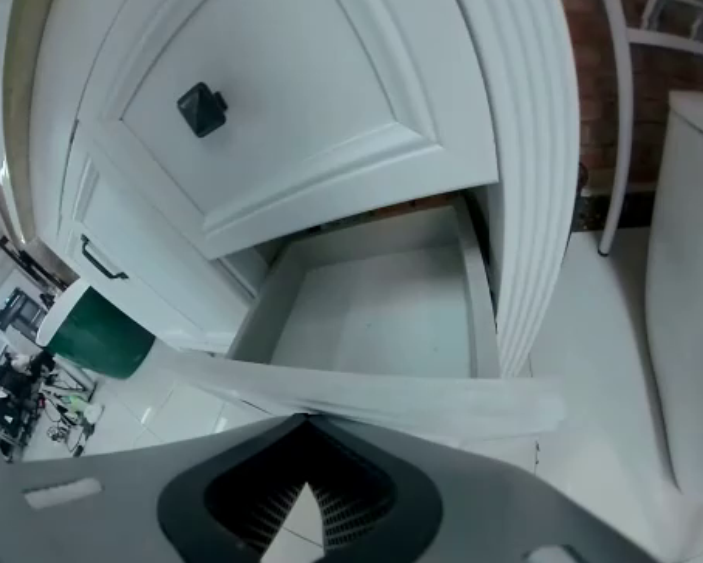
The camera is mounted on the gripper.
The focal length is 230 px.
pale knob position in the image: pale knob not visible
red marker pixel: not found
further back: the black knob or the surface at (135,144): the surface at (135,144)
